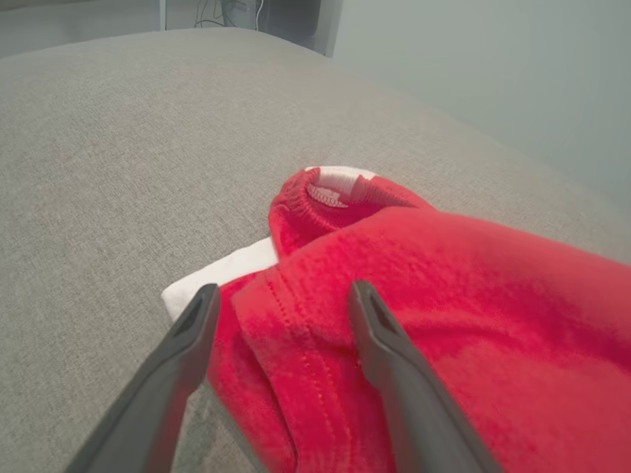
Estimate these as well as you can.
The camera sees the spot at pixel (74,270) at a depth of 16 cm.
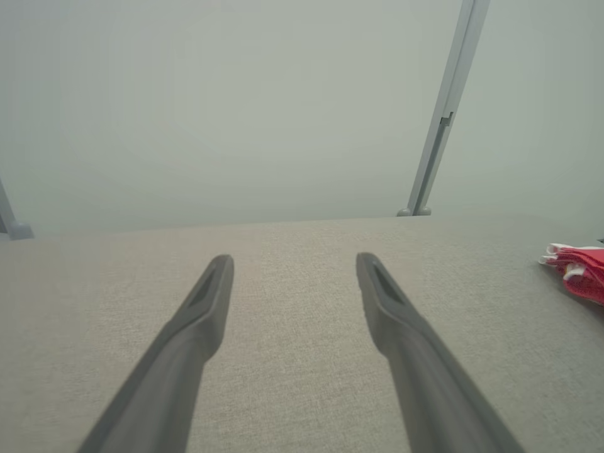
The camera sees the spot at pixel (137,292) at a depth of 30 cm.
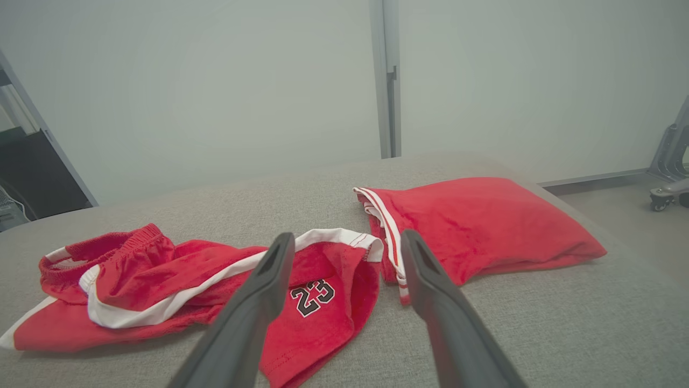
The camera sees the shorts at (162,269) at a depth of 23 cm.
